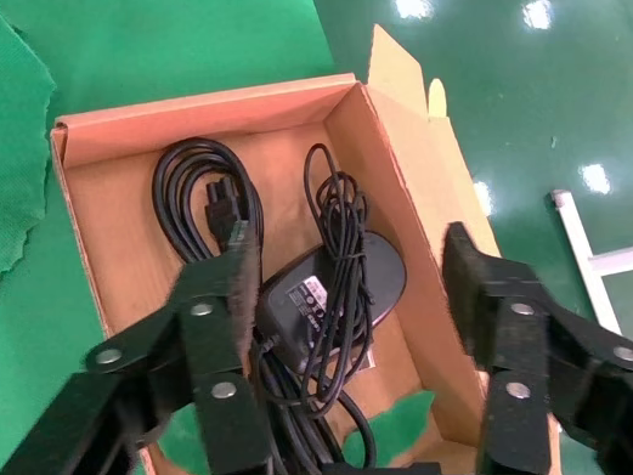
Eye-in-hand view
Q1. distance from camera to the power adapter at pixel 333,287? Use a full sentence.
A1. In this image, the depth of the power adapter at pixel 333,287 is roughly 29.3 centimeters.

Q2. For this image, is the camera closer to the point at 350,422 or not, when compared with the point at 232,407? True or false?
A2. False.

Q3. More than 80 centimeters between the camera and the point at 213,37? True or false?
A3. False.

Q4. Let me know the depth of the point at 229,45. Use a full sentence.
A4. Relative to the camera, the point at 229,45 sits at a depth of 35.1 centimeters.

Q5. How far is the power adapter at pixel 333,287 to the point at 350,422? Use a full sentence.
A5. The estimated distance from the point at 350,422 to the power adapter at pixel 333,287 is 9.1 centimeters.

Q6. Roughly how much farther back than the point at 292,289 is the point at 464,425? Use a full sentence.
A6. Subtracting the depth of the point at 292,289 from that of the point at 464,425 gives 4.5 centimeters.

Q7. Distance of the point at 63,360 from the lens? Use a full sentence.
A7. From where the picture was taken, the point at 63,360 is about 26.2 centimeters away.

